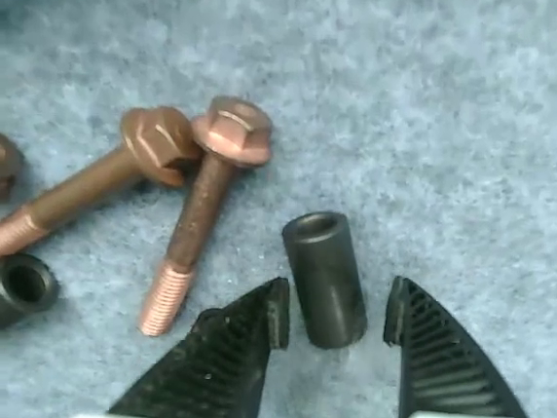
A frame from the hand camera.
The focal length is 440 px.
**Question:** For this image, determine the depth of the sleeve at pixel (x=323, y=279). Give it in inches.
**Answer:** 4.2

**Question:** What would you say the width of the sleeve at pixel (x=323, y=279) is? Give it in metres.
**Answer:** 0.016

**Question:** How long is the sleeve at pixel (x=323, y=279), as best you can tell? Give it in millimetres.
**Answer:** 36

